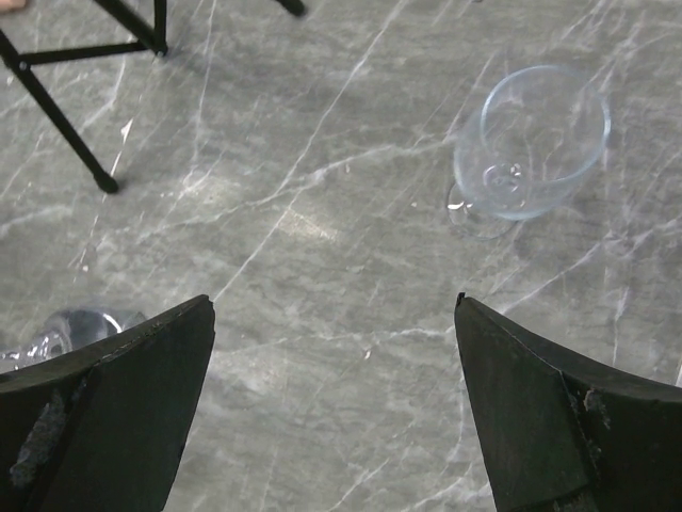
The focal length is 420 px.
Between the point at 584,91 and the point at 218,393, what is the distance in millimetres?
468

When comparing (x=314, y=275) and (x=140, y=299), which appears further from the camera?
(x=140, y=299)

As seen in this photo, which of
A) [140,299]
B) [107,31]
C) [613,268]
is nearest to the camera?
[613,268]

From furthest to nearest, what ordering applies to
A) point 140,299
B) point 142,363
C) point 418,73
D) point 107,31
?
point 107,31, point 140,299, point 418,73, point 142,363

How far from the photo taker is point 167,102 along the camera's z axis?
0.467 metres

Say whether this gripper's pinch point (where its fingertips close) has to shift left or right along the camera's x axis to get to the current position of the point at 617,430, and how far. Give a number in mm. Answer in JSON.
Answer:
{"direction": "right", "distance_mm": 43}

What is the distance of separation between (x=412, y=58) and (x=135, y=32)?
0.281m

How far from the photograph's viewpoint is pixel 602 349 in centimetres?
37.6

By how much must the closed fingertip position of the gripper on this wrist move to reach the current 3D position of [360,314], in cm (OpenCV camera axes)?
(1.7, 4.1, 26.4)

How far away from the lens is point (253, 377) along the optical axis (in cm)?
42.5

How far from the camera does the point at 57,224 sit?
47.8 centimetres

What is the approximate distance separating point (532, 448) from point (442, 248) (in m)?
0.326

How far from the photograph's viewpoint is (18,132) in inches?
19.54

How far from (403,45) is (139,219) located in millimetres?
339

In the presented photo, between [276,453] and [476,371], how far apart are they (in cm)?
35.1

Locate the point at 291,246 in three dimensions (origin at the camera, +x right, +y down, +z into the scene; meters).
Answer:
(-0.059, -0.007, 0.430)

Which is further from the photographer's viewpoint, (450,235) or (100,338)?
(100,338)

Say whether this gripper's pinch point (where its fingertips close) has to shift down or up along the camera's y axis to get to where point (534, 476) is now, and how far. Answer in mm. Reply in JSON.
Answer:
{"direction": "down", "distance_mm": 27}

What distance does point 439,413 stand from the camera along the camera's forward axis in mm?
393

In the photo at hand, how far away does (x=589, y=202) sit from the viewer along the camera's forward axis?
1.271 feet

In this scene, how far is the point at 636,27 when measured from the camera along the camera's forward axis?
0.393 meters

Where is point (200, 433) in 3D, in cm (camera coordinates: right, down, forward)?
(-15.3, 18.5, 42.9)

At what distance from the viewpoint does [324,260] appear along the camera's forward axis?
42.3cm

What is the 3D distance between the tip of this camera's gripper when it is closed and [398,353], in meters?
0.272

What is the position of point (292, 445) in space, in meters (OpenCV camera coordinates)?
(-0.056, 0.189, 0.413)

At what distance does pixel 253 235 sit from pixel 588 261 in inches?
12.86

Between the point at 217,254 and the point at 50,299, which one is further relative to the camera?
the point at 50,299
